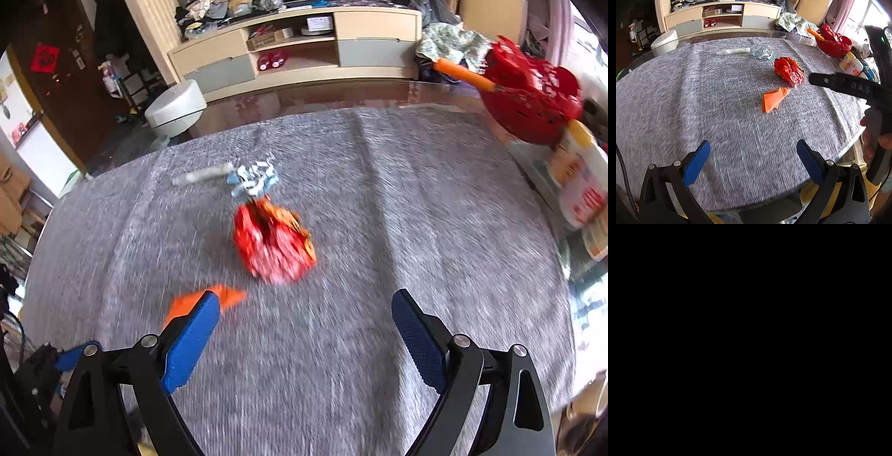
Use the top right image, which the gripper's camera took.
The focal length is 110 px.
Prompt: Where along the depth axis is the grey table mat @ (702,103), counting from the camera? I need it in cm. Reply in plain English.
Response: The range from the camera to the grey table mat @ (702,103) is 16.1cm.

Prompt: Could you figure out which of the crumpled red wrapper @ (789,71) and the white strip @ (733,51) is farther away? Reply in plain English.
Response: Checking the crumpled red wrapper @ (789,71) against the white strip @ (733,51), the farther from the camera turns out to be the white strip.

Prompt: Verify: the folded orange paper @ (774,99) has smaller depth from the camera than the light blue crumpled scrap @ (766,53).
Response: yep

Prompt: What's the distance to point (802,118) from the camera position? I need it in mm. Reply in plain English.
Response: The distance between the lens and point (802,118) is 178mm.

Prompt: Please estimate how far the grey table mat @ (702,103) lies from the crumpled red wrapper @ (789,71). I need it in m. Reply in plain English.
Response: A straight line from the grey table mat @ (702,103) to the crumpled red wrapper @ (789,71) would be 0.171m long.

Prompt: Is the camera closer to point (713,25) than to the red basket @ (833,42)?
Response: nope

